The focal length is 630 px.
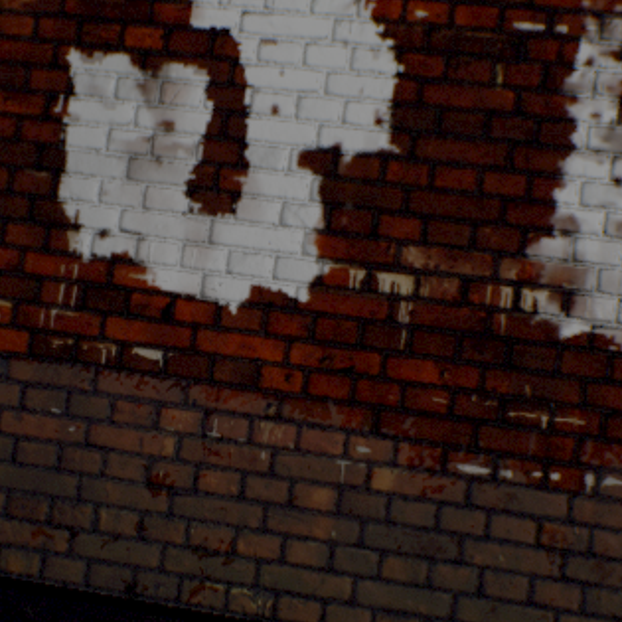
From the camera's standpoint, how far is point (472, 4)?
2.30 meters

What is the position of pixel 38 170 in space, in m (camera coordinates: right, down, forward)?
(-0.95, -0.49, 2.11)

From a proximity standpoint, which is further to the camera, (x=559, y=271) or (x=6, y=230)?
(x=559, y=271)

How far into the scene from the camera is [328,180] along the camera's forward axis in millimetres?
2190

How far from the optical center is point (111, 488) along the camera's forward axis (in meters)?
2.00

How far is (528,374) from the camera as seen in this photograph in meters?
2.17

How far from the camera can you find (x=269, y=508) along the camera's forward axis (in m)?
2.04

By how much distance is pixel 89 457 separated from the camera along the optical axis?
6.59ft

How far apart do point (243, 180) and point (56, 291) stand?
743mm

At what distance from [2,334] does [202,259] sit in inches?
28.9

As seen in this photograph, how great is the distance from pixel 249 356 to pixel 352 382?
0.35m

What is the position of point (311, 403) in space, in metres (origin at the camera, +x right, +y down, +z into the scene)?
(-0.01, 0.31, 2.10)

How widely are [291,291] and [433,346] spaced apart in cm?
50

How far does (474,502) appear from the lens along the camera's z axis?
2.11m

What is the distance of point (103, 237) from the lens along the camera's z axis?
2101mm

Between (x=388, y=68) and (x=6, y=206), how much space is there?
1.38 meters

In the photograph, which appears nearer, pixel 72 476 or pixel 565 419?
pixel 72 476

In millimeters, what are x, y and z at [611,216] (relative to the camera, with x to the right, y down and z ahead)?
(944, -294, 2253)

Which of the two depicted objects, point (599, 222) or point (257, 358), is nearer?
point (257, 358)

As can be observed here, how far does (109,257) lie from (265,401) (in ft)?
2.37

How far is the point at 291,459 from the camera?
6.79ft
